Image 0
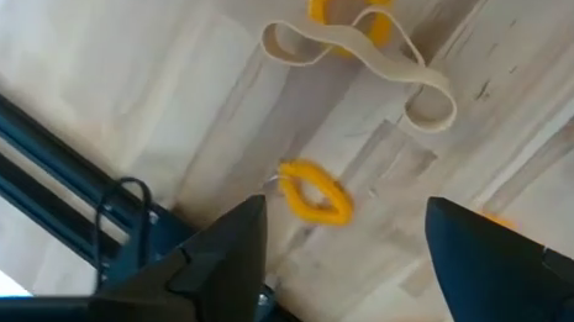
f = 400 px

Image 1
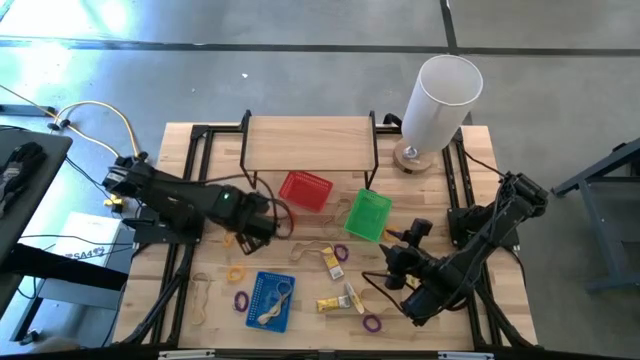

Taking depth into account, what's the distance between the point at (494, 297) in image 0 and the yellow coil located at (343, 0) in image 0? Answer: 213 mm
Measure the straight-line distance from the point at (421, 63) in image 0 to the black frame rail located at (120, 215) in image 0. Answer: 266 mm
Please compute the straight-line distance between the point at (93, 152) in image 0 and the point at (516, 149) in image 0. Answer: 330 mm
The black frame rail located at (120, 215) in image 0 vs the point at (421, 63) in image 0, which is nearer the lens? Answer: The point at (421, 63) in image 0
